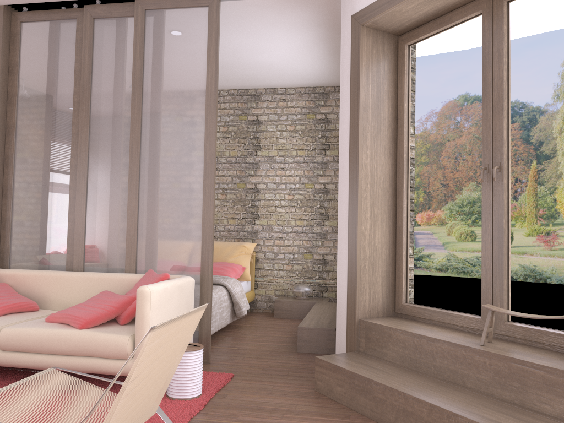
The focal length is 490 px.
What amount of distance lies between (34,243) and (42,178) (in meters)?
0.62

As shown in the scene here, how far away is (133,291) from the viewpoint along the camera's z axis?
12.3ft

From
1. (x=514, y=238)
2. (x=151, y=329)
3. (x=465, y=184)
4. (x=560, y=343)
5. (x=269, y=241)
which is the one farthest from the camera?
(x=269, y=241)

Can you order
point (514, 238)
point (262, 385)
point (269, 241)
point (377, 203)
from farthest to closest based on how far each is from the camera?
1. point (269, 241)
2. point (377, 203)
3. point (262, 385)
4. point (514, 238)

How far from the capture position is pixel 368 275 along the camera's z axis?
3.78 metres

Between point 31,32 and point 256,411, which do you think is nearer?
point 256,411

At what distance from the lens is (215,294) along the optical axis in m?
5.12

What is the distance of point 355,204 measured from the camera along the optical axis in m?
3.78

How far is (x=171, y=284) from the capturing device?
3554mm

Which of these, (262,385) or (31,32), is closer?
(262,385)

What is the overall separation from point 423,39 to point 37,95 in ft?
11.7

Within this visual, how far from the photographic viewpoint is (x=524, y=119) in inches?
119

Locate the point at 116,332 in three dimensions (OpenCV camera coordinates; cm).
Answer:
(-111, 81, 327)

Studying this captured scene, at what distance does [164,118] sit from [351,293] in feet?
7.29

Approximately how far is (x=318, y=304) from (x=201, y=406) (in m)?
3.24

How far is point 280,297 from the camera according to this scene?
6806 mm

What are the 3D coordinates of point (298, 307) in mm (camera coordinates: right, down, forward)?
(214, 1269, 6447)

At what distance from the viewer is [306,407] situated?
3.15m

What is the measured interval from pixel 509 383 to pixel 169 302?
2.23 meters

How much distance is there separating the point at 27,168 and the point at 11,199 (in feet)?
1.09

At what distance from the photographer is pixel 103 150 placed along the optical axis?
177 inches

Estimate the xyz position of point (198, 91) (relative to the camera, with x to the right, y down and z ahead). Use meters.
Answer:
(-0.74, -1.06, 4.30)
